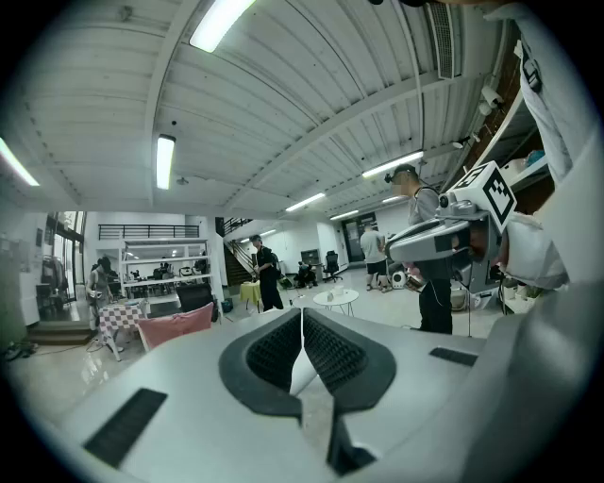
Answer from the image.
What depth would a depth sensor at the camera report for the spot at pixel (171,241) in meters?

Depth: 2.53 m.

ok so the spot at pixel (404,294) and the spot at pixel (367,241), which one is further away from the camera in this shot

The spot at pixel (367,241) is the farther one.

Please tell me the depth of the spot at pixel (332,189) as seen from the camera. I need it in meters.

It's 4.10 m away.

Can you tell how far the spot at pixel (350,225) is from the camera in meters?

About 5.81 m from the camera.

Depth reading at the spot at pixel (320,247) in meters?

5.55 m or so.

